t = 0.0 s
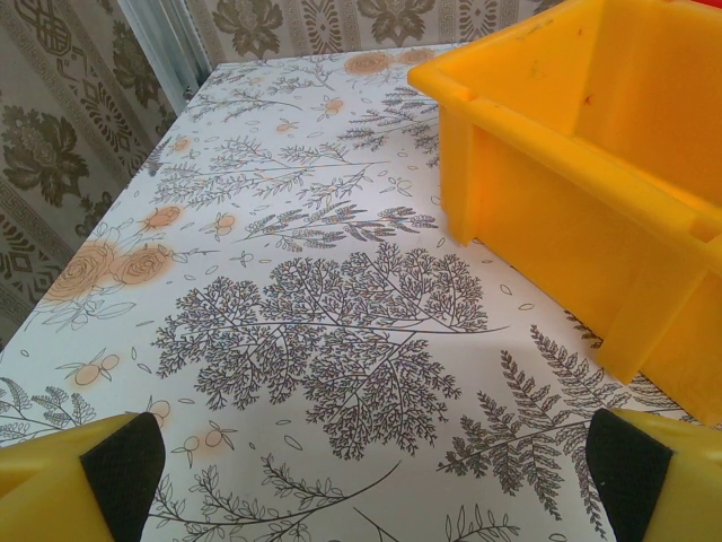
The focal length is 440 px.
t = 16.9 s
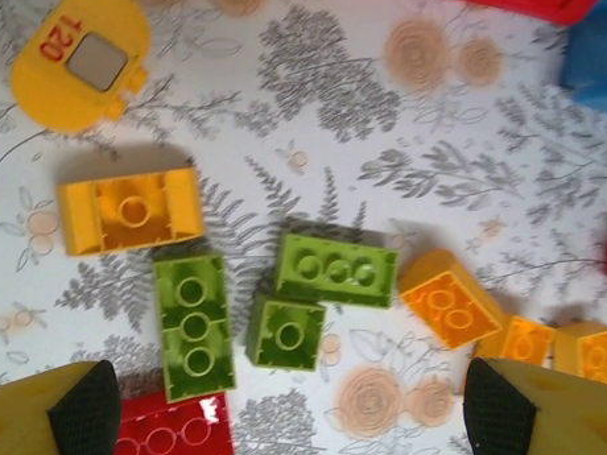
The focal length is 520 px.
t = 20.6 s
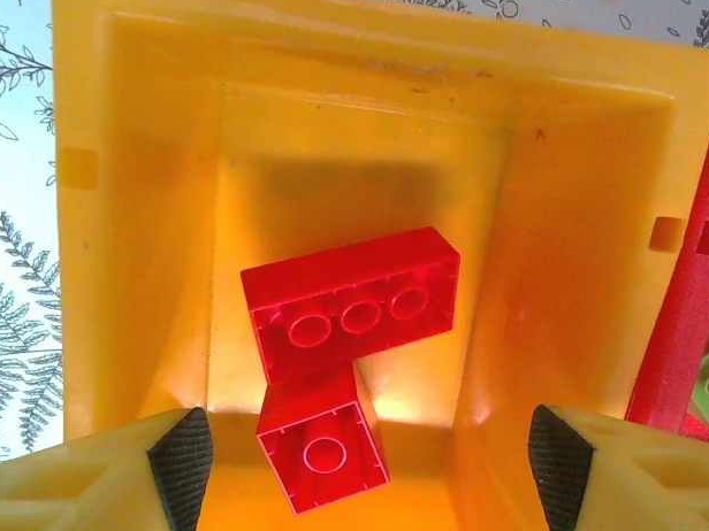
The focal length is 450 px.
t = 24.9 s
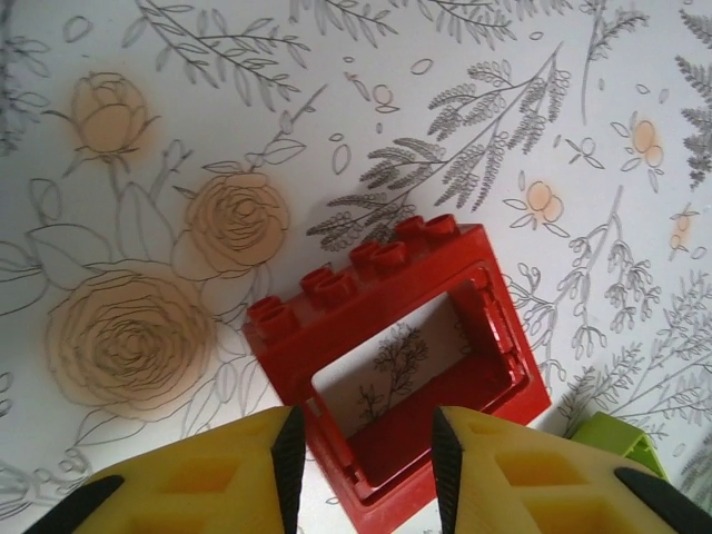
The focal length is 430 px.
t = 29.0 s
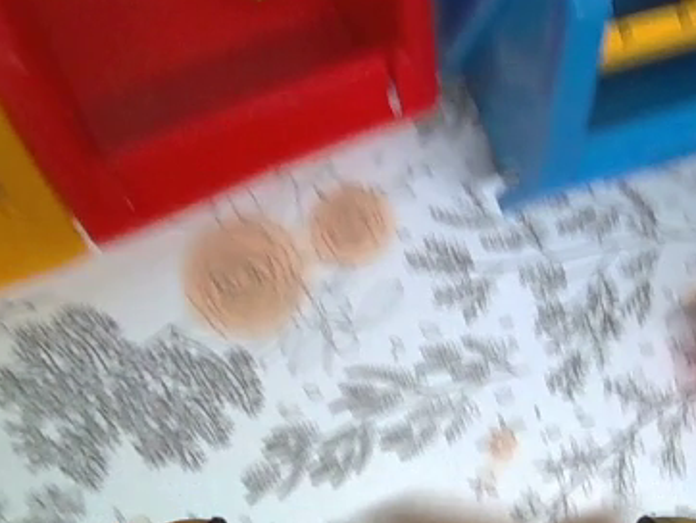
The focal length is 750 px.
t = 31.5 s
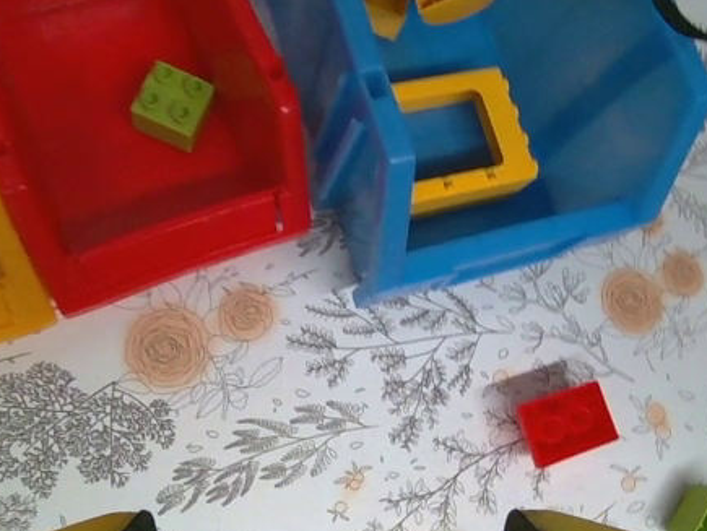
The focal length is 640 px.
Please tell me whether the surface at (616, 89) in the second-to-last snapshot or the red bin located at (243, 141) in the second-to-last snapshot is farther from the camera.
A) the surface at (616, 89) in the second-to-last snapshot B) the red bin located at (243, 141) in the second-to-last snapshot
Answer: A
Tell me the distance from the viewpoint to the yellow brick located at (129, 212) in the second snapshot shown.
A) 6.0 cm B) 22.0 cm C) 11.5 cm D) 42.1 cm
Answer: B
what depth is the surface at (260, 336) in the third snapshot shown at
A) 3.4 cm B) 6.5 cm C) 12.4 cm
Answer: C
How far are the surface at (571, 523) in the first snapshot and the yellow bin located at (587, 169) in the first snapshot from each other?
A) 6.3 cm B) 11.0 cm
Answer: B
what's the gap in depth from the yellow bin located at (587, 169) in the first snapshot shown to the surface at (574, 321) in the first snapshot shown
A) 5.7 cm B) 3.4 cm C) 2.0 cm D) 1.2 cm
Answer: A
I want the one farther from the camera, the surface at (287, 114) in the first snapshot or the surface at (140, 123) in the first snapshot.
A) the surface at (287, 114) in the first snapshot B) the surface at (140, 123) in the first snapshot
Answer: B
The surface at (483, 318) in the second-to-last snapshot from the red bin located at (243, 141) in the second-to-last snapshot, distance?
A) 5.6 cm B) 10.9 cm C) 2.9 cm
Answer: B
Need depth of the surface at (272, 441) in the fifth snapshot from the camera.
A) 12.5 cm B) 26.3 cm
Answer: B
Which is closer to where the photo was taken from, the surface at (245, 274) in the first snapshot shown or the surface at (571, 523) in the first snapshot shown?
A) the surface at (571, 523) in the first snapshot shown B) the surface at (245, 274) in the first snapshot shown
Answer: A
